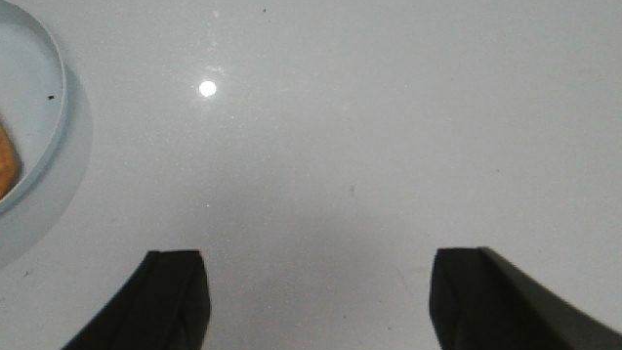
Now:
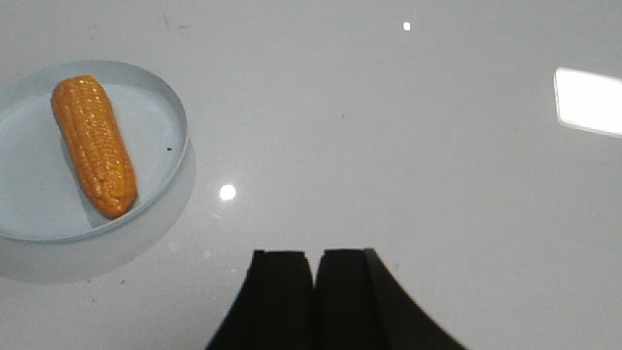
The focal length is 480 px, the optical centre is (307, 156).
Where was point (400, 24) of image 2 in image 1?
out of view
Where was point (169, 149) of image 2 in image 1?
[51, 97]
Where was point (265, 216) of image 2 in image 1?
[183, 161]
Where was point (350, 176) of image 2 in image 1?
[281, 89]
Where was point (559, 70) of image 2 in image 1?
out of view
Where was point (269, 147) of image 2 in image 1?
[176, 69]
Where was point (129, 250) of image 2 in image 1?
[25, 235]
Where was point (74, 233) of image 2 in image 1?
out of view
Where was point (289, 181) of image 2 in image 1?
[208, 110]
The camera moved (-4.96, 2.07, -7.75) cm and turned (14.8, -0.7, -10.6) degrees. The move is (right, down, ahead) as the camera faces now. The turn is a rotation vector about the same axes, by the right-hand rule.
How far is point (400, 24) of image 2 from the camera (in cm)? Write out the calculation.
In image 1: out of view, so can't triangulate
Depth by eye ~ 54.1 cm
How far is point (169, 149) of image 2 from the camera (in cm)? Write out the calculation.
In image 1: (51, 97)
Lens distortion: small
With the camera's turn undone = (51, 97) rotated by (-14.8, 0.7, 10.6) degrees = (65, 176)
Shift in x = 65 - 169 = -104 px
Pixels from centre = 65 - 307 = -242 px
Depth = (focal length * move right - pixels from centre * move ahead) / shift = (480 * (-4.96) - (-242) * (-7.75)) / (-104) = (-2380.8 - 1875.5) / (-104) = -4256.3 / (-104) = 40.9 cm
